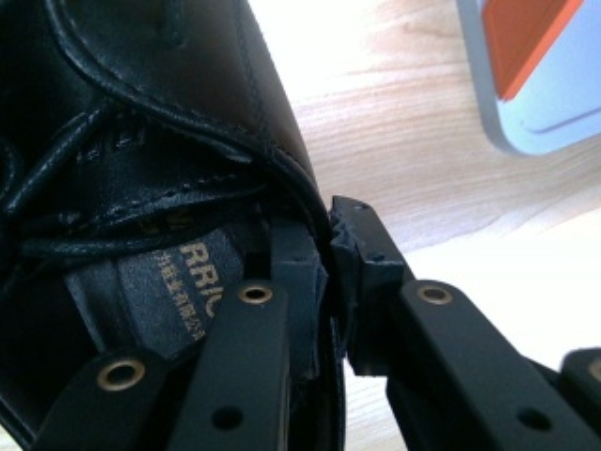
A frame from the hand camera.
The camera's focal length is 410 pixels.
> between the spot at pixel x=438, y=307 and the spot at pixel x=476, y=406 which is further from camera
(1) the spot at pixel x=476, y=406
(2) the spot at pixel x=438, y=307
2
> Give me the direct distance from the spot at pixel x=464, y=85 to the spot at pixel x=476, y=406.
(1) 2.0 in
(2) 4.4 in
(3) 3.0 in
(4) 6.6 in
4
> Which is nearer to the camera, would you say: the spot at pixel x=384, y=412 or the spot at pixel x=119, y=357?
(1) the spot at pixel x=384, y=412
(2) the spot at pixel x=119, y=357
2
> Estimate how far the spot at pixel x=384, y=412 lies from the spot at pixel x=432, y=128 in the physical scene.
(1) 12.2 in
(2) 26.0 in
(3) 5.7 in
3
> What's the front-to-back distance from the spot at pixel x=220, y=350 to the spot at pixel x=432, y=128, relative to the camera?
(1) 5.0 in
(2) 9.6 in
1
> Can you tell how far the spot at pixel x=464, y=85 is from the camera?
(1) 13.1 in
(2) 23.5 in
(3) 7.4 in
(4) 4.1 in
3
